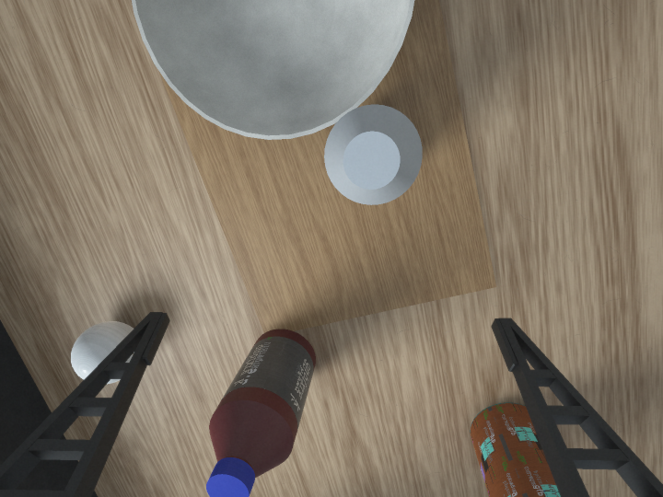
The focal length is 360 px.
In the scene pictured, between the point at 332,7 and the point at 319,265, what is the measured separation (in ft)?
0.706

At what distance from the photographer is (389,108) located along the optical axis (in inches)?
8.42

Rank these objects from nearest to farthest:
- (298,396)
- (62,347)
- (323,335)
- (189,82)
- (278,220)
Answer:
(189,82) < (298,396) < (278,220) < (323,335) < (62,347)

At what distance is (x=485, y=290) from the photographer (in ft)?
1.099

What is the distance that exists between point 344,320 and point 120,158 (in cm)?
26.9

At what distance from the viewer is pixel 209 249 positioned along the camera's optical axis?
1.175ft

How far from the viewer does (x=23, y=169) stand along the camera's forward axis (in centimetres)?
35.7

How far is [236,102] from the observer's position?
28.7cm

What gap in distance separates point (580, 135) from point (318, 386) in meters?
0.340

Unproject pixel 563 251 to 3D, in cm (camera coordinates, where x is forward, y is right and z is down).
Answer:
(31.5, 20.5, 0.3)

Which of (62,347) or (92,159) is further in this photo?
(62,347)

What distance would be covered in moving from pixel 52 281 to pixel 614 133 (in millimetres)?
559

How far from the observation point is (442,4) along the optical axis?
271 millimetres

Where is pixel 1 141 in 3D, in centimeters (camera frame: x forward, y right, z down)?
(35.1, -32.5, -10.6)

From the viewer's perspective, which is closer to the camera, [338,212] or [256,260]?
[338,212]

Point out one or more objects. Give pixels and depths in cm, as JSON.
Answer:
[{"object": "ball", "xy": [97, 346], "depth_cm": 34.6}, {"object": "can", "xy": [511, 453], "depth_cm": 31.2}, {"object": "bottle", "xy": [373, 155], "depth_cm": 18.7}]

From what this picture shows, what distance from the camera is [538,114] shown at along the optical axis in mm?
285

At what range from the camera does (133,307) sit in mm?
391
